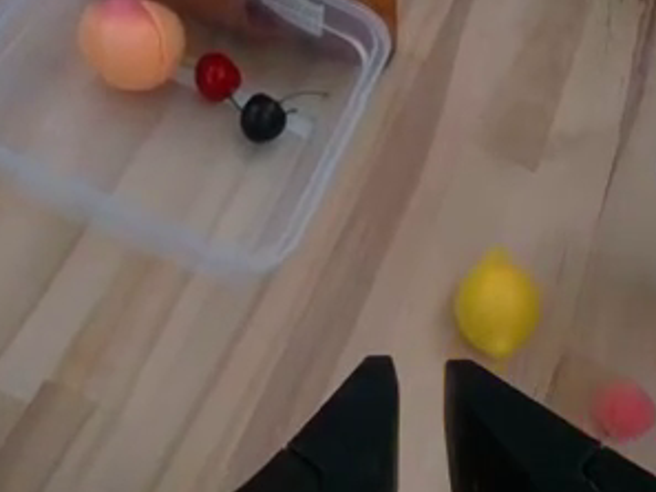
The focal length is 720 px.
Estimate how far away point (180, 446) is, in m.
0.322
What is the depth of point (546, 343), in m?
0.392
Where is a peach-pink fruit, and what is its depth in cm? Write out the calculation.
Position in the image: (133, 38)
Endpoints: (80, 24), (179, 62)
Size in the image = sqrt((179 - 80)^2 + (62 - 24)^2) = 106 px
Physical size ≈ 5.1 cm
Distance from the camera = focal length * physical size / size in the image = 720 * 5.1 / 106 = 34.6 cm
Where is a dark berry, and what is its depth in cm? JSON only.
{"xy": [263, 118], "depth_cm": 38.6}
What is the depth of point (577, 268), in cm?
41.9
